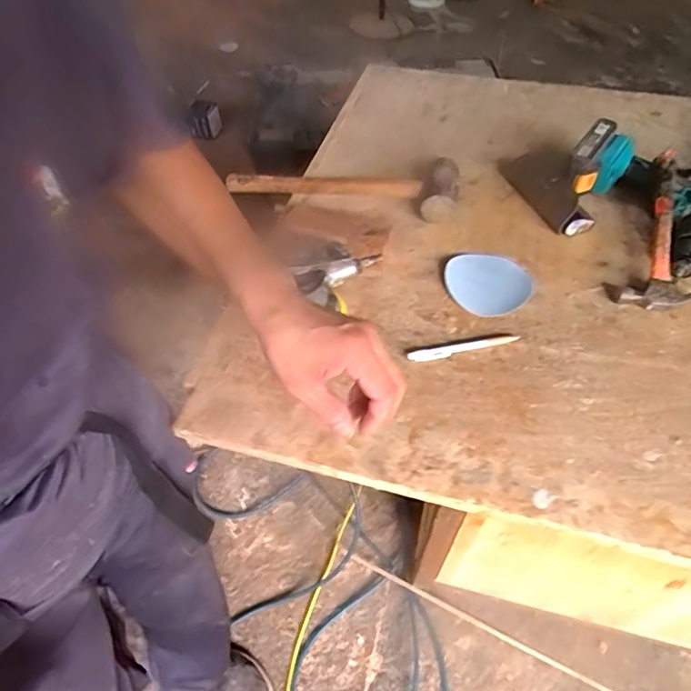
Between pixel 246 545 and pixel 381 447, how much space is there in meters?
0.890

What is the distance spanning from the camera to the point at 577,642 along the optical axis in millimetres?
1118

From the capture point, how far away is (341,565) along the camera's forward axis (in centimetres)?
120.8

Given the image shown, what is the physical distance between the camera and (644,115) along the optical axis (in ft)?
3.181

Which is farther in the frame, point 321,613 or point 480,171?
point 321,613

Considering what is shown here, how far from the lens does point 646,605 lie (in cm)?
90.1

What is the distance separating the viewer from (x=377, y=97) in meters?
1.095

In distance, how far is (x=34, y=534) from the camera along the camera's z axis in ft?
1.302

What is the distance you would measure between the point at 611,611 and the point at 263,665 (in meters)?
0.728

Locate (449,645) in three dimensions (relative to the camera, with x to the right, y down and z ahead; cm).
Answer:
(22.9, 66.2, 112.0)

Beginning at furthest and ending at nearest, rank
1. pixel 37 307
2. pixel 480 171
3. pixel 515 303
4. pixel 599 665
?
pixel 599 665, pixel 480 171, pixel 515 303, pixel 37 307

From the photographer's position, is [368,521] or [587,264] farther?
[368,521]

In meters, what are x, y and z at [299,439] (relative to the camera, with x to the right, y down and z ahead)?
(-0.049, 0.101, 0.546)

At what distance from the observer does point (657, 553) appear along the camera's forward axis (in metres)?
0.473

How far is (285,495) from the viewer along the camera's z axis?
51.30 inches

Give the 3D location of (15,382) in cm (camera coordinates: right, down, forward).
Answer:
(-20.6, 2.3, 31.7)

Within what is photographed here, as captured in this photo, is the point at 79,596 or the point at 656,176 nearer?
the point at 79,596

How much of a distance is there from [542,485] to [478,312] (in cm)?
24.3

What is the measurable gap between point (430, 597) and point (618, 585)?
44.0cm

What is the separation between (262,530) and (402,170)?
3.052 feet

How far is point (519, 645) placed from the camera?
110.5 centimetres

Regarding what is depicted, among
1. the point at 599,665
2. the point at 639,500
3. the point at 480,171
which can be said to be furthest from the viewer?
the point at 599,665

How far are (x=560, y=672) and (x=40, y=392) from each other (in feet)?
3.895
